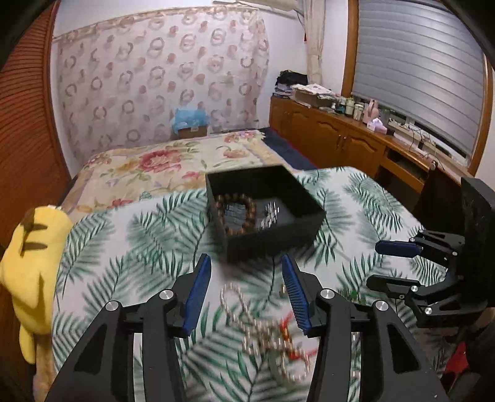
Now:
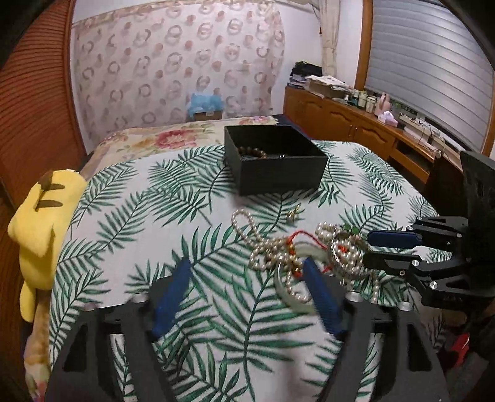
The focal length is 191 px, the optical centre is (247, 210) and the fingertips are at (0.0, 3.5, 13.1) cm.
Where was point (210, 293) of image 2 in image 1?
[207, 379]
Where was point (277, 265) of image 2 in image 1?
[271, 350]
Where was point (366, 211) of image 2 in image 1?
[365, 263]
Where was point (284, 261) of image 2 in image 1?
[278, 348]
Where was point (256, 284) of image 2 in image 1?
[251, 368]
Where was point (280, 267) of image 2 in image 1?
[275, 352]
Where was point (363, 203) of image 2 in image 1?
[362, 253]
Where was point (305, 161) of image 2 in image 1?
[299, 221]
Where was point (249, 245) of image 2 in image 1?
[240, 328]
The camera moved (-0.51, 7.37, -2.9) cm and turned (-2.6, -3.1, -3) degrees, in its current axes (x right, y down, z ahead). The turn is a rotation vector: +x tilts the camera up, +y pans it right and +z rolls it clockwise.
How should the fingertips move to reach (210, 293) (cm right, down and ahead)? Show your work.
Match in image 1: (207, 379)
Lens distortion: too large to triangulate
Depth by eye ≈ 15.9 cm
Right of the camera ≈ -3.3 cm
Down from the camera ≈ 7.5 cm
From the fingertips = (right, down, depth) - fingertips = (-3.3, 7.5, 15.9) - (0.0, 3.5, 13.1) = (-3.3, 4.0, 2.8) cm
If I closed now, would that point be between the fingertips? no
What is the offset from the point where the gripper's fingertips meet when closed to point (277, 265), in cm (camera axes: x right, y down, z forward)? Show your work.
Match in image 1: (271, 350)
Lens distortion: too large to triangulate
Depth by eye ≈ 17.6 cm
Right of the camera ≈ 2.9 cm
Down from the camera ≈ 5.2 cm
From the fingertips = (right, down, depth) - fingertips = (2.9, 5.2, 17.6) - (0.0, 3.5, 13.1) = (2.9, 1.7, 4.5) cm
If I closed now, would that point be between the fingertips? no
